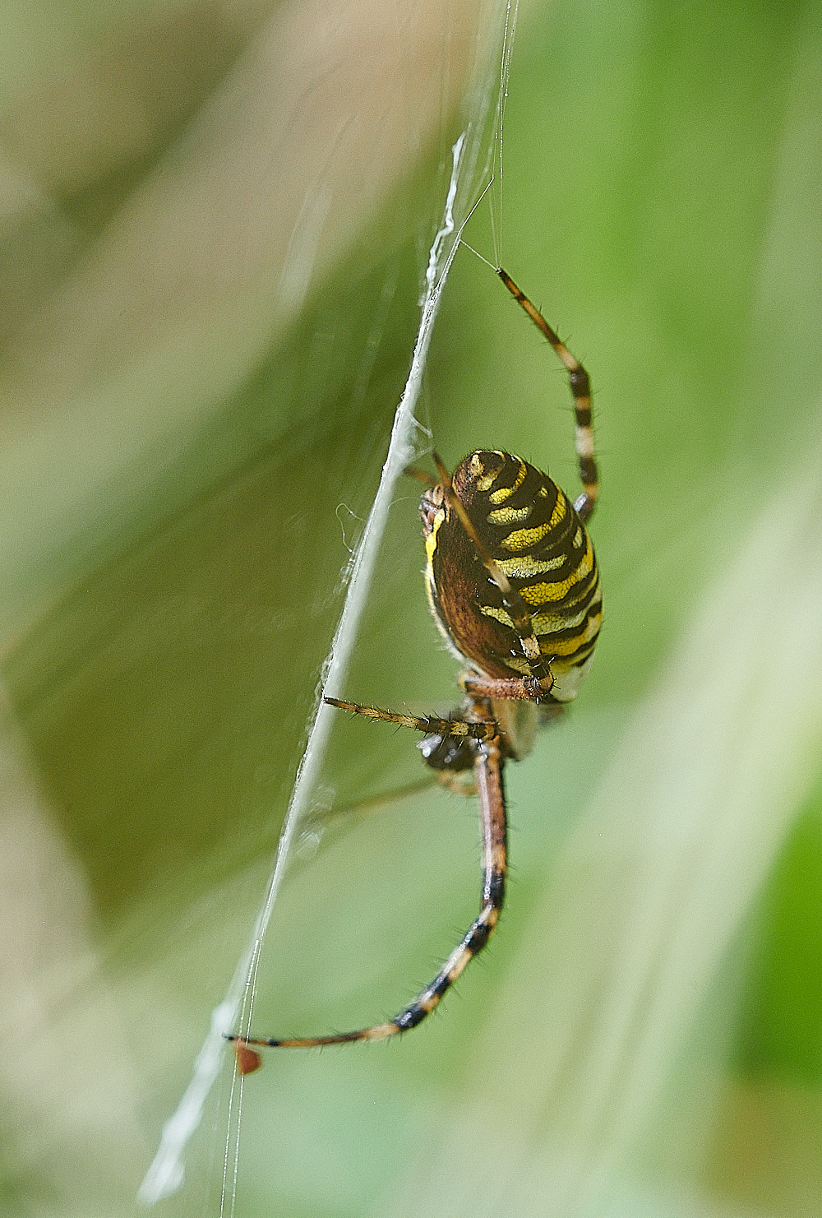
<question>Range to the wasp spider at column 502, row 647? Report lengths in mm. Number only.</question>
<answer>49</answer>
